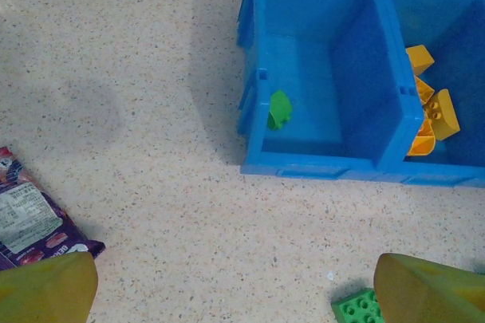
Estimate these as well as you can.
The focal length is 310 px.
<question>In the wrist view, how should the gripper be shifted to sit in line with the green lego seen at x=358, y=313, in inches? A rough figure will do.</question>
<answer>right: 5, down: 8</answer>
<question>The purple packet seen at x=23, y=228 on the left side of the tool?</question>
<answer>Yes.</answer>
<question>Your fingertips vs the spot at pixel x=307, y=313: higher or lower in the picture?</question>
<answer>Higher.</answer>
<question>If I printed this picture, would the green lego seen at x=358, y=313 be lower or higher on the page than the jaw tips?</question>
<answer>Lower.</answer>
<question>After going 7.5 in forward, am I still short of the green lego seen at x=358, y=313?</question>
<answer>No.</answer>
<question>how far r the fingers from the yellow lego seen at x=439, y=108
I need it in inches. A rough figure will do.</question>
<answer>17</answer>
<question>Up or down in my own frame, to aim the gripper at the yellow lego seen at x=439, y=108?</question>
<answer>down</answer>
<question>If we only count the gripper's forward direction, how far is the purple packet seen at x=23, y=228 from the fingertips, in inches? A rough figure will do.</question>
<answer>6</answer>
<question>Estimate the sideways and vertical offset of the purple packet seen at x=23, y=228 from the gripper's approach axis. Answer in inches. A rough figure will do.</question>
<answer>left: 8, down: 5</answer>
